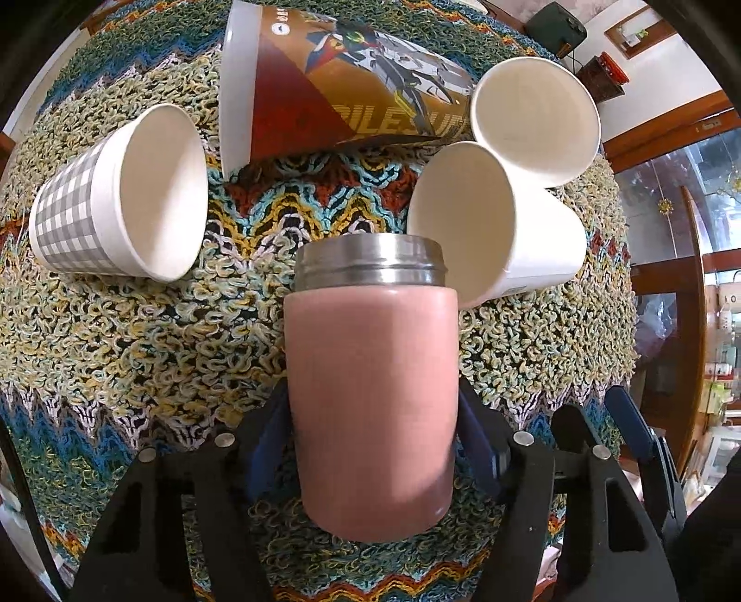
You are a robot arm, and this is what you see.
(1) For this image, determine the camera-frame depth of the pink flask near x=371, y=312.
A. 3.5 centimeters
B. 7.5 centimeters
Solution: B. 7.5 centimeters
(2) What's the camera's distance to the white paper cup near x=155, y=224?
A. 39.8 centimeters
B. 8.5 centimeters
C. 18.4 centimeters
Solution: B. 8.5 centimeters
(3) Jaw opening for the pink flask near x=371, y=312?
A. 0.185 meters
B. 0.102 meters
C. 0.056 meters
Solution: C. 0.056 meters
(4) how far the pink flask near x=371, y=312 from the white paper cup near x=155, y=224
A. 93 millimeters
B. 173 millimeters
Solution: A. 93 millimeters
